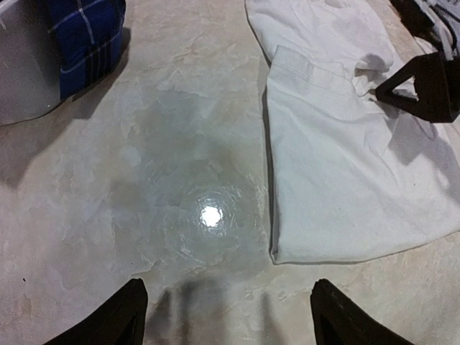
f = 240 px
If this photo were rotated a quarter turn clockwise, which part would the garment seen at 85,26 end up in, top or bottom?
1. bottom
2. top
2
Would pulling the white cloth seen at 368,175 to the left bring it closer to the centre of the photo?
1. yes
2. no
1
